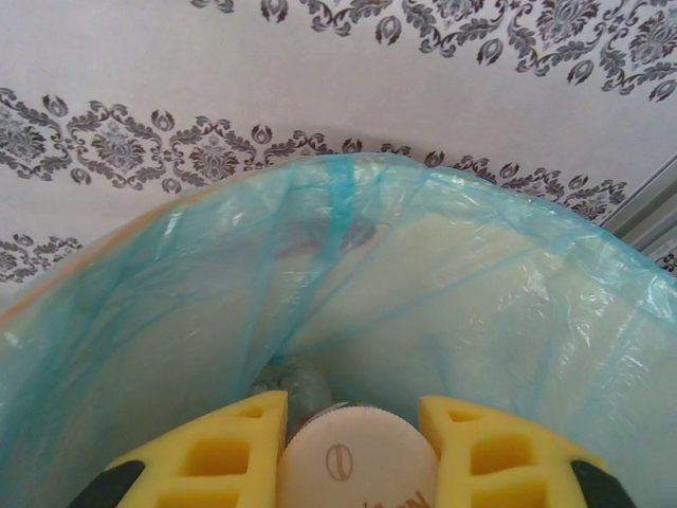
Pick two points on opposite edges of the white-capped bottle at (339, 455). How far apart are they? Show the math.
Actual size ≈ 2.6 cm
Edge pixels: (282, 455), (435, 455)
Apparent size = 435 - 282 = 153 px
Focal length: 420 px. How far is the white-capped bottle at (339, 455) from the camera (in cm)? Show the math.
Distance from the camera = focal length · actual size / apparent size = 420 · 2.6 / 153 = 7.1 cm
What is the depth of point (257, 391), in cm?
22.1
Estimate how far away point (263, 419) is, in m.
0.077
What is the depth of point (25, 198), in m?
0.295
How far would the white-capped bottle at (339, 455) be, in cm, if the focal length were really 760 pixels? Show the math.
Distance from the camera = focal length · actual size / apparent size = 760 · 2.6 / 153 = 12.9 cm
